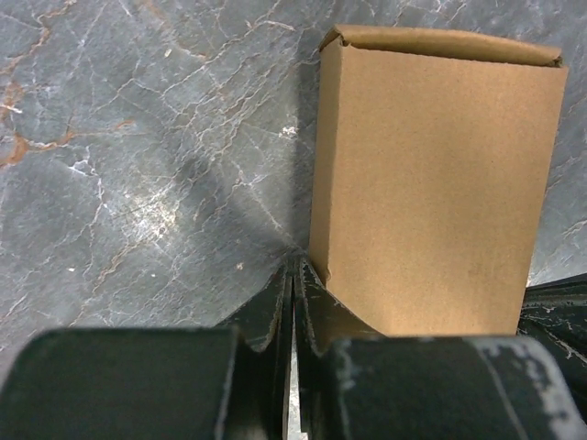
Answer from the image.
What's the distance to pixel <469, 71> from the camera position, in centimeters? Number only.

11.5

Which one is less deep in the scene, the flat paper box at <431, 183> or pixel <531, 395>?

pixel <531, 395>

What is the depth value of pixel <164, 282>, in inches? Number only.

5.6

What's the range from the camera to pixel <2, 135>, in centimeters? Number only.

11.8

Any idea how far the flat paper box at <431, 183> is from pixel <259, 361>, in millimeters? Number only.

98

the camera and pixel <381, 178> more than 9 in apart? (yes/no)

no

